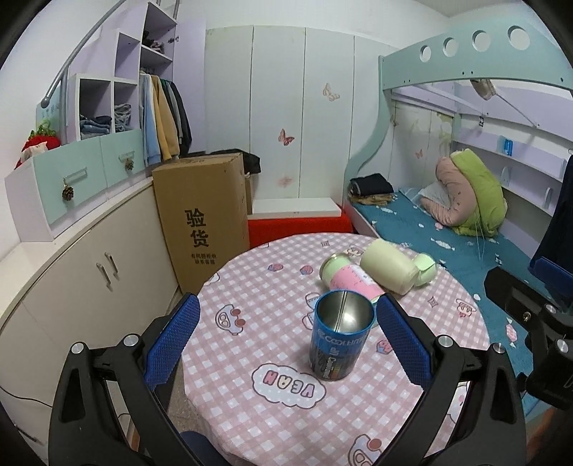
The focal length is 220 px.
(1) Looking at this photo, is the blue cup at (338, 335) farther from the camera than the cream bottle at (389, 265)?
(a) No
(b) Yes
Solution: (a) No
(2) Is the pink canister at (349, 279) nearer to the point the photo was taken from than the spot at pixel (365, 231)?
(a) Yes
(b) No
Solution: (a) Yes
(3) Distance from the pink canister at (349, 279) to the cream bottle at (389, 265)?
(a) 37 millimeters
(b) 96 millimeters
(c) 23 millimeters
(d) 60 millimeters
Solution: (b) 96 millimeters
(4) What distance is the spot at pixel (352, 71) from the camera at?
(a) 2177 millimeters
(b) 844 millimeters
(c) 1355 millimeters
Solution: (c) 1355 millimeters
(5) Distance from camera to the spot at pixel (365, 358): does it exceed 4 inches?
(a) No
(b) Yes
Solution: (b) Yes
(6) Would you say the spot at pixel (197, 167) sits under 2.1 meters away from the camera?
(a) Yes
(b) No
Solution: (a) Yes
